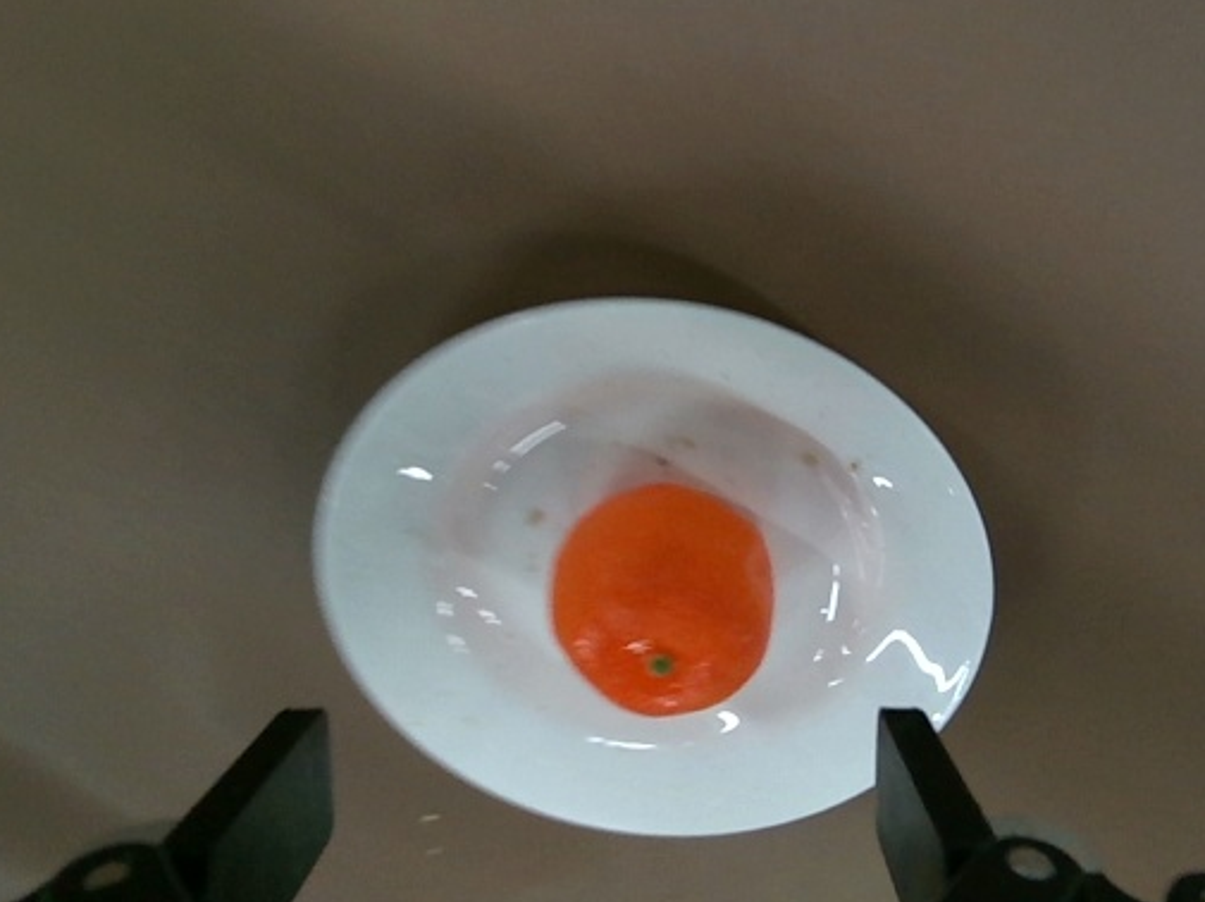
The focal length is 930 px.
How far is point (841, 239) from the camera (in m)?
0.281
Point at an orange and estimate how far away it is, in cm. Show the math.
Location: (664, 569)
Edge pixels: (662, 483), (662, 714)
Span in the image = 714 - 483 = 231 px
True span ~ 7.4 cm
Distance from the camera = focal length * true span / span in the image = 930 * 7.4 / 231 = 29.8 cm
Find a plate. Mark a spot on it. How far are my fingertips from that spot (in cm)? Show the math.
Where the fingertips would meet: pixel (605, 727), depth ~ 16.4 cm
Plate: pixel (552, 409), depth ~ 30.0 cm
Ahead = object depth - fingertip depth = 30.0 - 16.4 = 13.6 cm
Right of the fingertips ~ -2.6 cm
Down from the fingertips ~ -5.2 cm
Distance = sqrt(ahead**2 + right**2 + down**2) = sqrt(13.6**2 + (-2.6)**2 + (-5.2)**2) = 14.8 cm
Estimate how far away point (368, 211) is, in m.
0.291
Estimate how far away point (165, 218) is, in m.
0.298
